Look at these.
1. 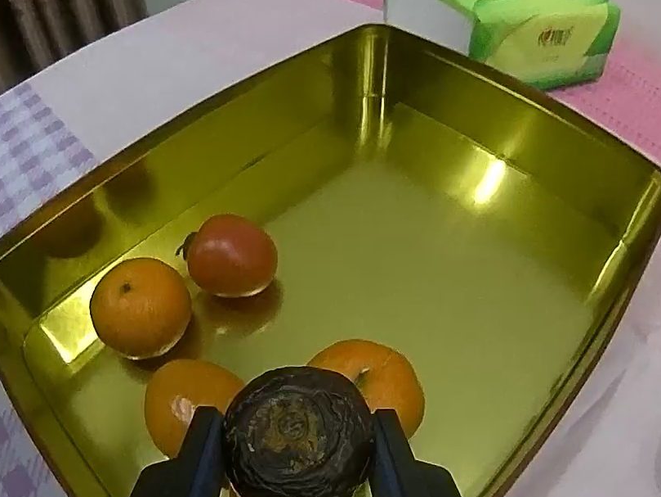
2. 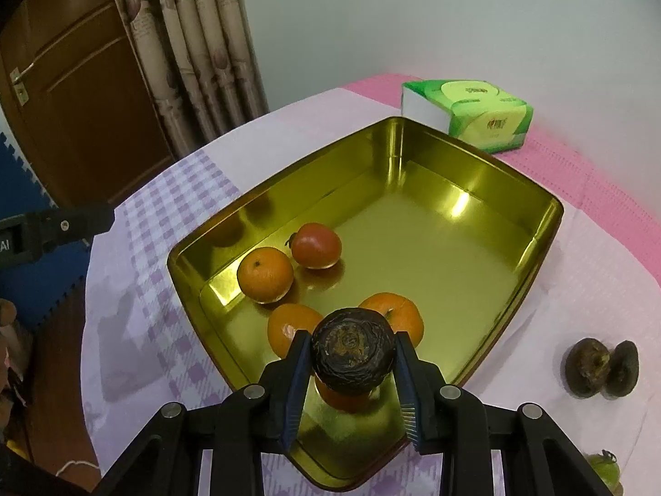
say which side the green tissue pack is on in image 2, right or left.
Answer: right
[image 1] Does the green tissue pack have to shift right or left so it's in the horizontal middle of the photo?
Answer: left
